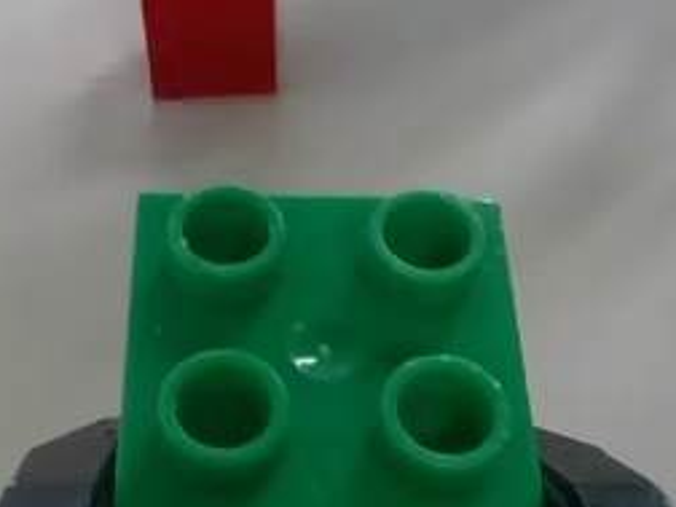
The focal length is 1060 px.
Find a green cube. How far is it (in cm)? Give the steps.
Position in the image: (331, 395)
Edges: (119, 427), (535, 438)
Size in pixels = sqrt((535 - 119)^2 + (438 - 427)^2) = 416 px
Real size: about 3.3 cm
Distance from the camera = focal length * real size / size in pixels = 1060 * 3.3 / 416 = 8.4 cm
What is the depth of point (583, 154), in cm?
25.9
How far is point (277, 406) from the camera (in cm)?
8.0
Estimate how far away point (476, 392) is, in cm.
8.2
